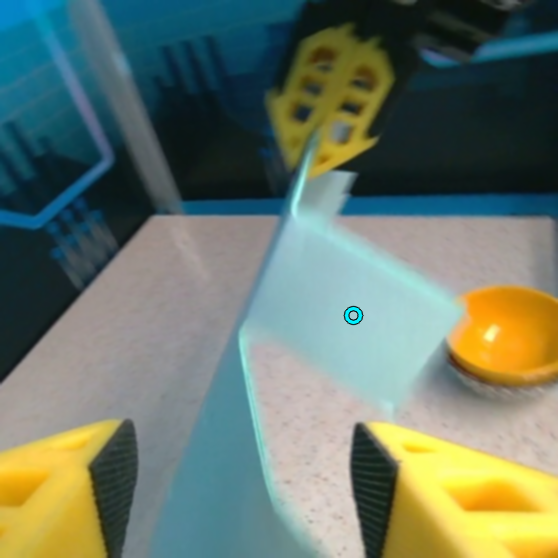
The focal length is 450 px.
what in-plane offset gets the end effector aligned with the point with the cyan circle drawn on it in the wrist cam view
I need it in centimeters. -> Right 2.6 cm / up 1.7 cm.
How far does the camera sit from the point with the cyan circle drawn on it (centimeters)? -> ~10.6 cm.
